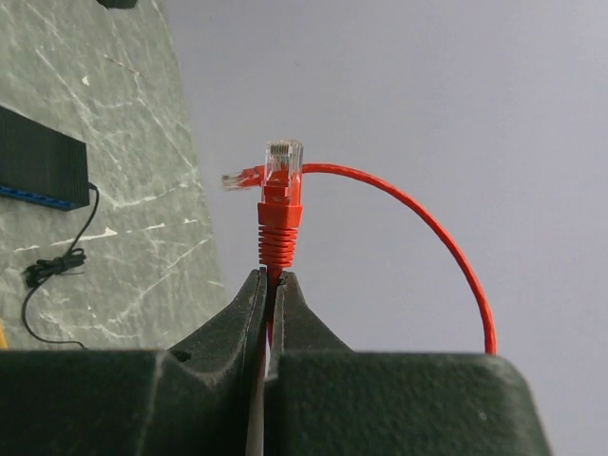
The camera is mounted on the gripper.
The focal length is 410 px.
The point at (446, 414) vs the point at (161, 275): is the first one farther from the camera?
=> Nope.
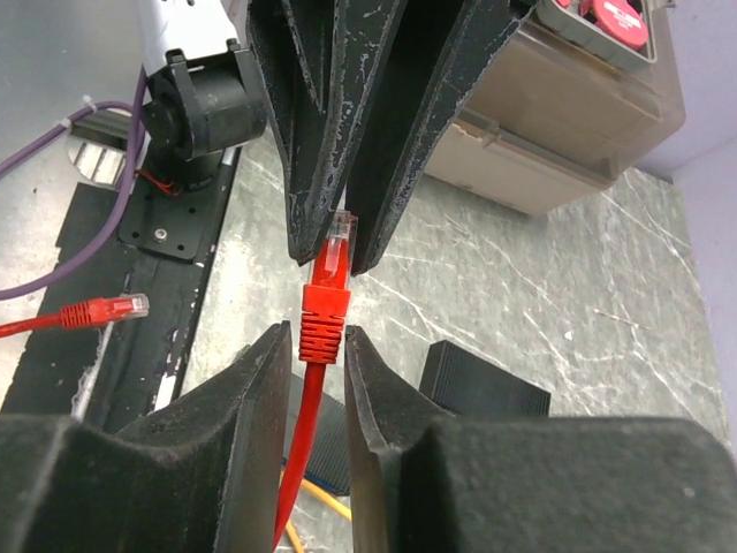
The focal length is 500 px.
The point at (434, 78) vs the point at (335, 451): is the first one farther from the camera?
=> Nope.
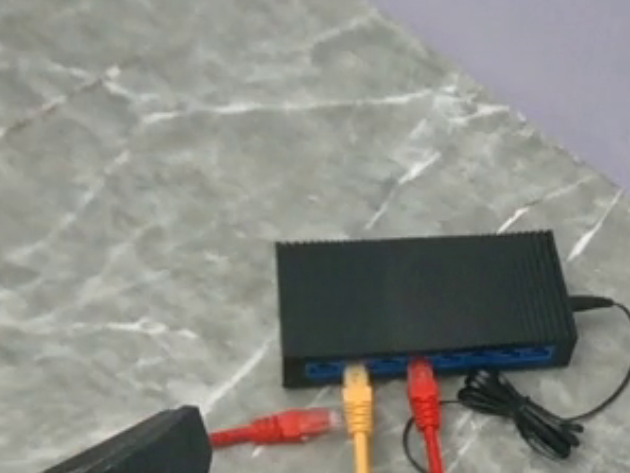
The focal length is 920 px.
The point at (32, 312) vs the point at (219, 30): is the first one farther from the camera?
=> Nope.
